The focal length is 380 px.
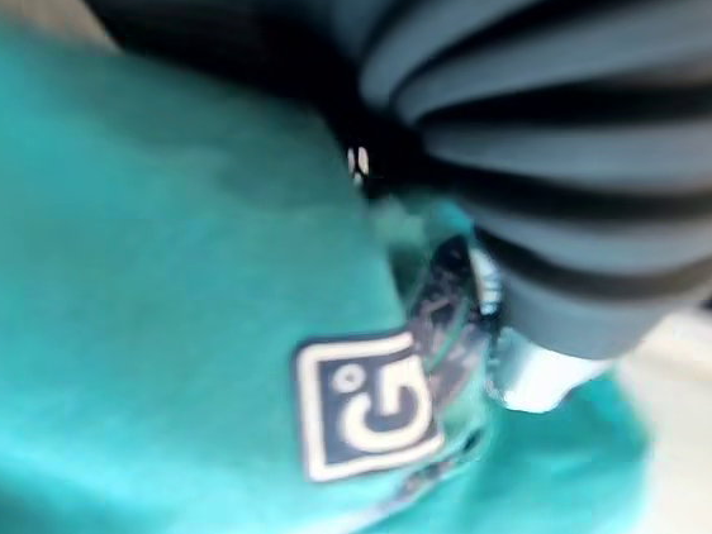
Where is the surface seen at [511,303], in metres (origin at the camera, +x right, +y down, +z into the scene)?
(0.032, 0.007, 0.077)

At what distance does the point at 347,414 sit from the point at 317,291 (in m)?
0.02

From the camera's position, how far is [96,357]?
57mm

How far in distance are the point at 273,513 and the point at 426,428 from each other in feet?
0.11

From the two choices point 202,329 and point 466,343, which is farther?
point 466,343

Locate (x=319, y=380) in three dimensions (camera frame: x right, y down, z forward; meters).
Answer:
(-0.006, 0.020, 0.065)

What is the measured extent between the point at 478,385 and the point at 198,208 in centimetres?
7.4

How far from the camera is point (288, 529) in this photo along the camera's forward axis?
0.07 metres

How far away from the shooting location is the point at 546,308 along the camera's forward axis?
71 mm

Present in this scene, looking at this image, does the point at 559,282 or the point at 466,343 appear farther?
the point at 466,343

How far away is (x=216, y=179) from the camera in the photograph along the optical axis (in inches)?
2.45

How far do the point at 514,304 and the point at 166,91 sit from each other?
0.240 feet

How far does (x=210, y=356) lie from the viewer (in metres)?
0.06

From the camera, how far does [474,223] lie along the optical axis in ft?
0.23

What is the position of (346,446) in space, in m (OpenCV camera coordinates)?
(-0.002, 0.032, 0.067)

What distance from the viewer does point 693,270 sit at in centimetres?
6.0

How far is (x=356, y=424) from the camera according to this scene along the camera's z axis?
6.8cm

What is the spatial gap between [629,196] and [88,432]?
90 millimetres

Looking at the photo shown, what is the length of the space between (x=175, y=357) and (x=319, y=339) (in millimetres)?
23

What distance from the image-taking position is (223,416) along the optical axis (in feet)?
0.20

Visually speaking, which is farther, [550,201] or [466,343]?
[466,343]
